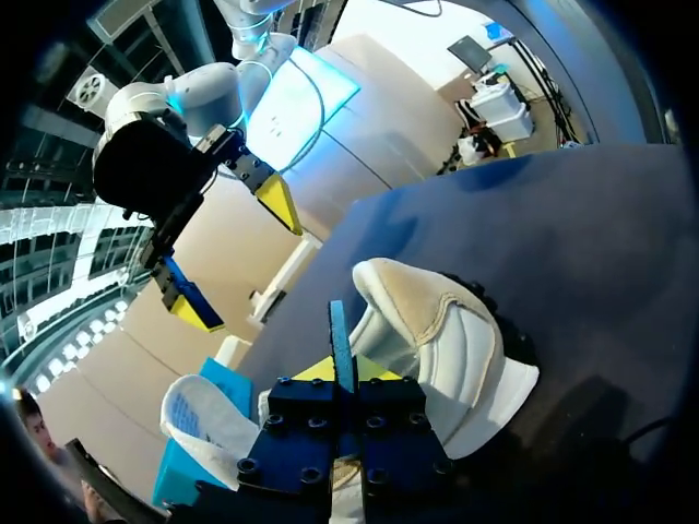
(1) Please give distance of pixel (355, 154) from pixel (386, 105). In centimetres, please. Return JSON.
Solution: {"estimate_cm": 67}
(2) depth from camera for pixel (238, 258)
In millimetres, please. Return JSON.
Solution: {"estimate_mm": 2050}
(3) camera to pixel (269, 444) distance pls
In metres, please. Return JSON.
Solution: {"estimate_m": 0.05}
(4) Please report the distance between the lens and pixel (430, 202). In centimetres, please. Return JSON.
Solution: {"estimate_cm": 36}
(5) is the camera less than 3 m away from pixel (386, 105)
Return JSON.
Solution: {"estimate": true}
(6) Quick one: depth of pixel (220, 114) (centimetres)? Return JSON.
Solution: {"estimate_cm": 23}
